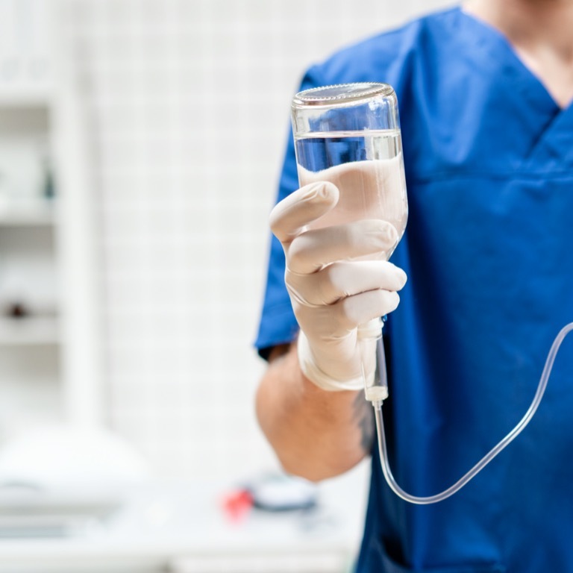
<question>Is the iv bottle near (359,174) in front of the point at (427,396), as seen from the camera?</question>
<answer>Yes.</answer>
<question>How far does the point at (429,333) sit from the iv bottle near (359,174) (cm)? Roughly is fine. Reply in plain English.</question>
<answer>I'd say 29 centimeters.</answer>
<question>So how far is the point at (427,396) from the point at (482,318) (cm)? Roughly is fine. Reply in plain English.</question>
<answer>The distance is about 8 centimeters.</answer>
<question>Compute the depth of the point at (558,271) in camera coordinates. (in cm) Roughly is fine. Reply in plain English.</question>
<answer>It's 117 centimeters away.</answer>
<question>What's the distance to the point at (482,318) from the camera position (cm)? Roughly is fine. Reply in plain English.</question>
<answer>Close to 117 centimeters.</answer>
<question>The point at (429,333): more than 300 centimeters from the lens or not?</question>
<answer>No.</answer>
